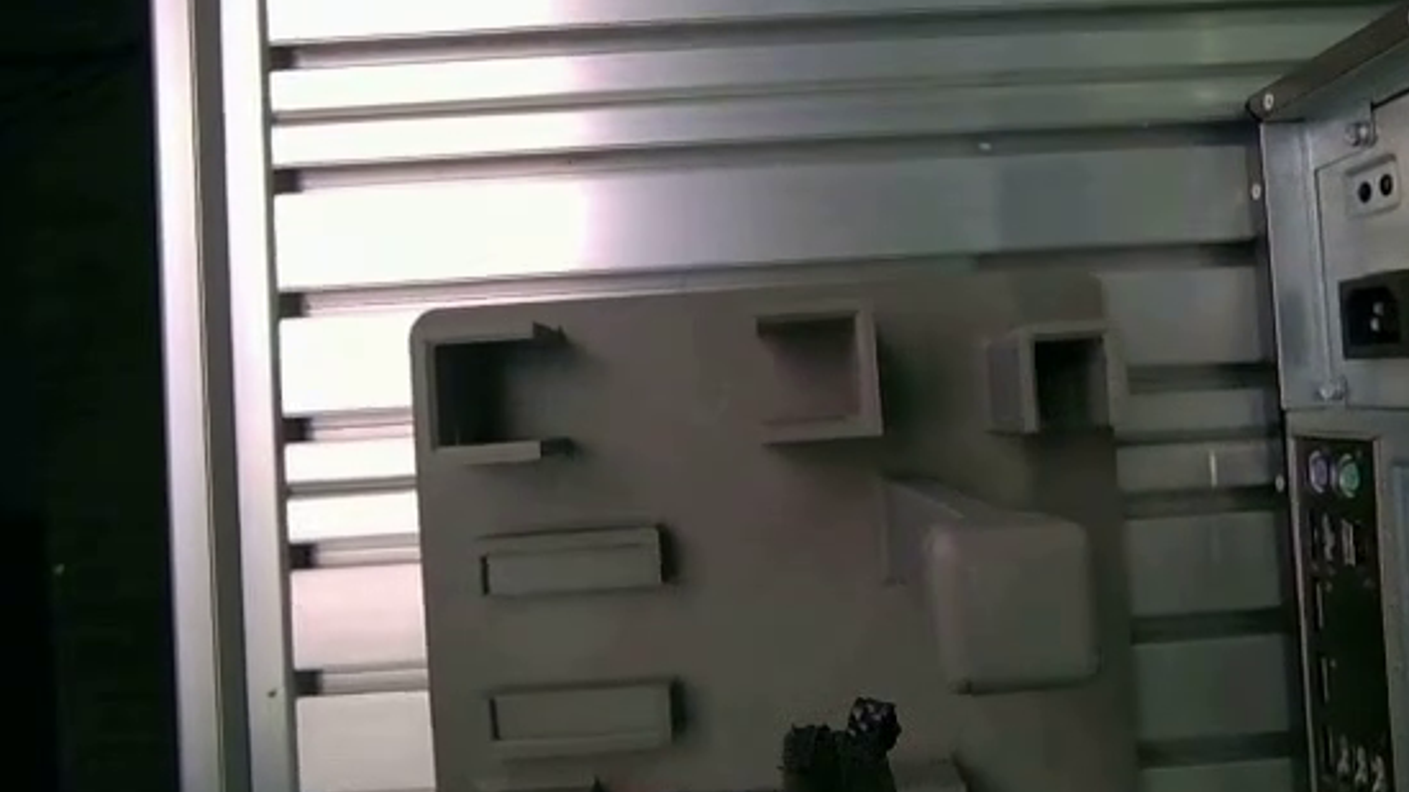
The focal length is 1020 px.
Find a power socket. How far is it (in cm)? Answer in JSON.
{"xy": [1376, 316], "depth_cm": 28.9}
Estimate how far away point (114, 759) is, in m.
1.09
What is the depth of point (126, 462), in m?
1.09
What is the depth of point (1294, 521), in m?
0.31
